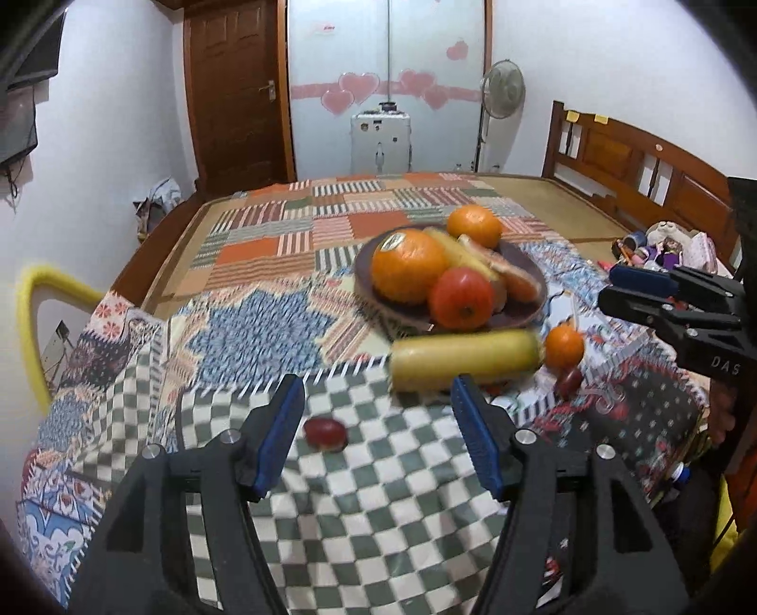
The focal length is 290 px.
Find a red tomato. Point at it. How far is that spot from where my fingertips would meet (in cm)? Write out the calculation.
Where the fingertips would meet: at (378, 380), depth ~ 13.1 cm
Red tomato: at (462, 298), depth ~ 19.3 cm
Ahead = object depth - fingertip depth = 19.3 - 13.1 = 6.2 cm
Right of the fingertips ~ 5.6 cm
Down from the fingertips ~ -3.9 cm
Straight-line distance = sqrt(ahead**2 + right**2 + down**2) = sqrt(6.2**2 + 5.6**2 + (-3.9)**2) = 9.2 cm
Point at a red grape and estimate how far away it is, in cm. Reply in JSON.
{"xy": [570, 381], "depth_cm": 17.7}
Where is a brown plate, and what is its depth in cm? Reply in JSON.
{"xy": [518, 315], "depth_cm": 23.1}
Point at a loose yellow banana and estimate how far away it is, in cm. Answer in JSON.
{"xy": [464, 358], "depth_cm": 18.2}
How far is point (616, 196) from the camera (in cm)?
100.6
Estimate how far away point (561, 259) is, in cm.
34.3
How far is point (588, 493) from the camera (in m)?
0.05
